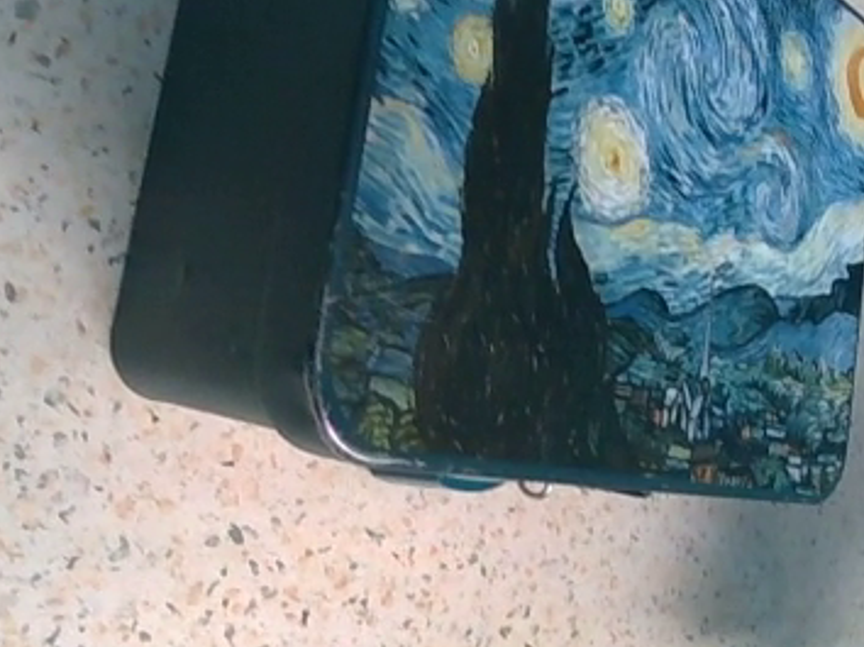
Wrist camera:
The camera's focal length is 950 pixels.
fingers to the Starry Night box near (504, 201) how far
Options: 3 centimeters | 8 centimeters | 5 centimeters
8 centimeters
